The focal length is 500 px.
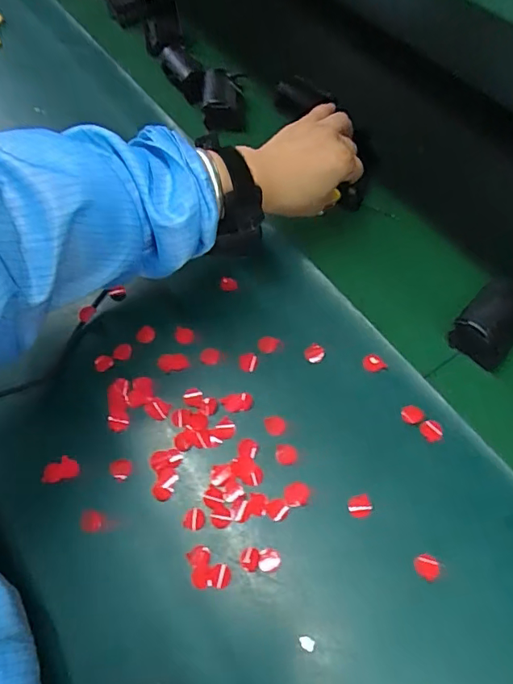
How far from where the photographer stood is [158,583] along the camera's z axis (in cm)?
35.1

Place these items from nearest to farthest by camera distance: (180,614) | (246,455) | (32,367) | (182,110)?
(180,614)
(246,455)
(32,367)
(182,110)

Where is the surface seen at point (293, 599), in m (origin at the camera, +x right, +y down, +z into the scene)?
(0.025, 0.179, 0.344)

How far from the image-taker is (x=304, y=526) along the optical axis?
369 mm

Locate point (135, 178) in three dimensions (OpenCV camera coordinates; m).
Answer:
(-0.087, -0.118, 0.357)

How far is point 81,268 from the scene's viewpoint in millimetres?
353

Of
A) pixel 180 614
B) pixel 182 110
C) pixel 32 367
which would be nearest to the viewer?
pixel 180 614

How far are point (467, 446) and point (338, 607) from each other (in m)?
0.155

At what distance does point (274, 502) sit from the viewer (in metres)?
0.376

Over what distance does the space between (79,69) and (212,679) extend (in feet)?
2.759

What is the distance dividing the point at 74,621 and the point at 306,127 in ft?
1.461

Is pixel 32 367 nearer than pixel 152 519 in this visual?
No

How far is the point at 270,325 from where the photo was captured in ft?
1.483

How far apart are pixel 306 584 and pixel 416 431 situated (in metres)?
0.144

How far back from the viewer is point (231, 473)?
0.388 meters

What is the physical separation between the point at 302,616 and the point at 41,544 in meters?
0.196

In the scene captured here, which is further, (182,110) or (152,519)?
(182,110)

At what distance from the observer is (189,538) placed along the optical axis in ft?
1.197

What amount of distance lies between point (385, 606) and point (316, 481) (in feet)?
0.313

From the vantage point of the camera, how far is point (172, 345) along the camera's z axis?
449 millimetres

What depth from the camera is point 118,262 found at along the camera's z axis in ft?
1.186

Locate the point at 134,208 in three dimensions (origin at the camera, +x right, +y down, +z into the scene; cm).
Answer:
(-8.7, -9.5, 35.3)

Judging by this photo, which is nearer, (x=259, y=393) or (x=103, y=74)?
(x=259, y=393)
